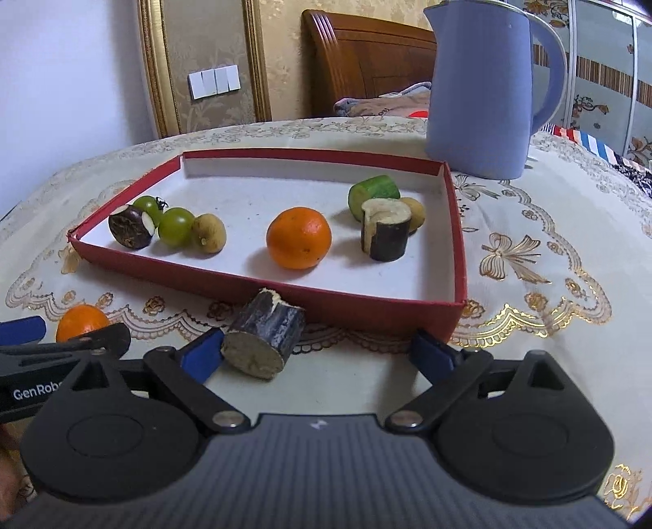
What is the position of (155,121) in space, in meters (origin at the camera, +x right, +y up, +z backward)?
(-0.498, 0.420, -0.769)

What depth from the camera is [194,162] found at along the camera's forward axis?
0.35m

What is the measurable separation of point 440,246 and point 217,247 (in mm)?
168

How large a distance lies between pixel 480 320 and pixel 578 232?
0.19m

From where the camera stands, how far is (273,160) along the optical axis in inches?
12.66

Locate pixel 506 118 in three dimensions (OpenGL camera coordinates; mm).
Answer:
(225, 166, -283)

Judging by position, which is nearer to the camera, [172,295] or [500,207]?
[172,295]

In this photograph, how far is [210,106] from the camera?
864 millimetres

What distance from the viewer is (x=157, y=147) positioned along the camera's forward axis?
537 mm

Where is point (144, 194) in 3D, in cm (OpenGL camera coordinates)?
(-19.8, 7.2, -30.3)

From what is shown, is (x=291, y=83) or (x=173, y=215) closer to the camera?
(x=173, y=215)

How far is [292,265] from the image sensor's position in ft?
0.65

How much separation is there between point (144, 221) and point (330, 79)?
41.21 inches

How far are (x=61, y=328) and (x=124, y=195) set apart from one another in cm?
19.0

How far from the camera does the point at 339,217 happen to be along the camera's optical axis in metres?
0.26

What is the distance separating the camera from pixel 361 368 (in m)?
0.15

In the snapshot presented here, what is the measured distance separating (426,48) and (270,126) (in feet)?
4.64

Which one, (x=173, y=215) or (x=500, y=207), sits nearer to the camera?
(x=173, y=215)

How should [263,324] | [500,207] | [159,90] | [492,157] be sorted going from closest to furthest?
[263,324] → [500,207] → [492,157] → [159,90]

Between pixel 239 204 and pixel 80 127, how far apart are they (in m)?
0.83

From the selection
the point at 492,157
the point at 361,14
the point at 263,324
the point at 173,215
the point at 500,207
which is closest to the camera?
the point at 263,324

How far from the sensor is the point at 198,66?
76.5cm

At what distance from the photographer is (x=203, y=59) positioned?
76.4 cm
